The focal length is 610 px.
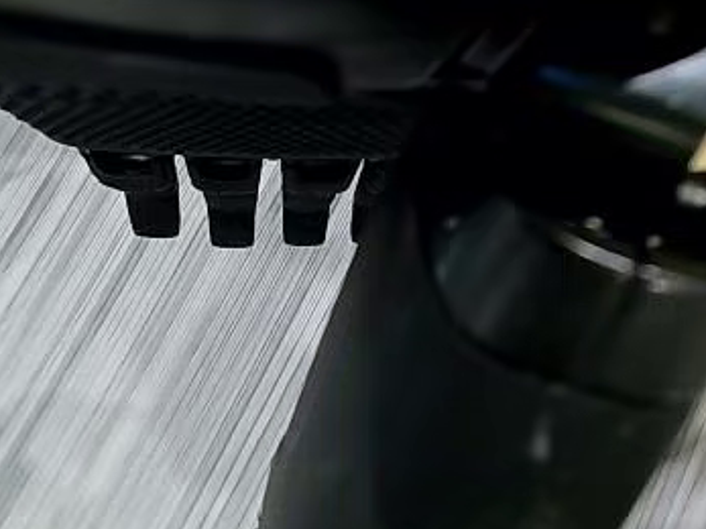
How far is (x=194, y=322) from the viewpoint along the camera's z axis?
0.62 m

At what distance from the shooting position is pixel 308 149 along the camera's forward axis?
0.256ft

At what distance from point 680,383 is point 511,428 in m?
0.01

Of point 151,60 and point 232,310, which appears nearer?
point 151,60

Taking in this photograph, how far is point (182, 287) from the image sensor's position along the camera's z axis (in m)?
0.63

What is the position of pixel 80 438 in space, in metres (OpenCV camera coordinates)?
(-0.273, 0.174, 0.583)

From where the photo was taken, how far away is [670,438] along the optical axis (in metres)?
0.05

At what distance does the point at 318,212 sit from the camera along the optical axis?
0.15 metres

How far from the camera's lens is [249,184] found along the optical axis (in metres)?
0.15

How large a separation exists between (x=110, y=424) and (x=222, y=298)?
17.1 cm

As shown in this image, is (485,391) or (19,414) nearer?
(485,391)

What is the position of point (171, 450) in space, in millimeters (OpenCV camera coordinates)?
(-179, 185, 586)

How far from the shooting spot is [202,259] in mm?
644

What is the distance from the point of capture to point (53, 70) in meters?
0.06

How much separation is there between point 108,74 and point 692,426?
69.0cm

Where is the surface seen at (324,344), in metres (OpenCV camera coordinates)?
(-0.003, 0.009, 0.065)

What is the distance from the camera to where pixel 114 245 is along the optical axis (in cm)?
64.2

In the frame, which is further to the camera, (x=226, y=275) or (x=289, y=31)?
(x=226, y=275)

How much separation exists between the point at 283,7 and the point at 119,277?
2.076 feet

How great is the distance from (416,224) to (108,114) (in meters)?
0.04

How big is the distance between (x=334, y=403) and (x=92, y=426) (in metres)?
0.61
